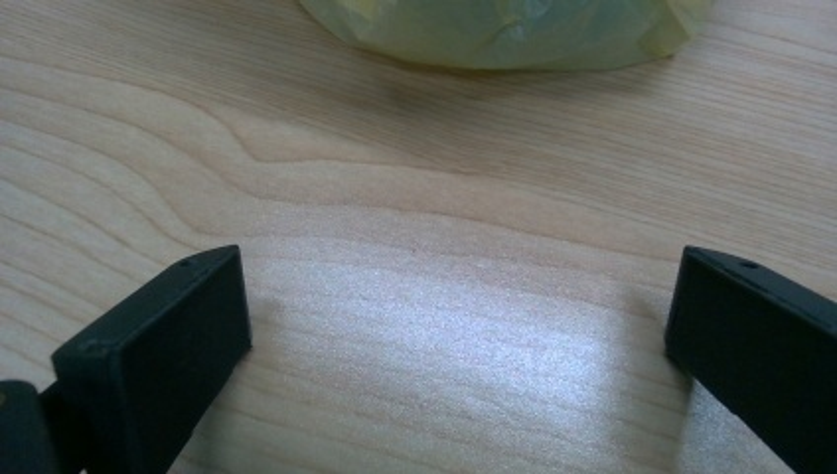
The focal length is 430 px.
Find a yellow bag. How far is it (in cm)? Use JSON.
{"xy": [504, 24], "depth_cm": 11.0}
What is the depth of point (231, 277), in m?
0.078
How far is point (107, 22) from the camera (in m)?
0.145
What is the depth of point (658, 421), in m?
0.090
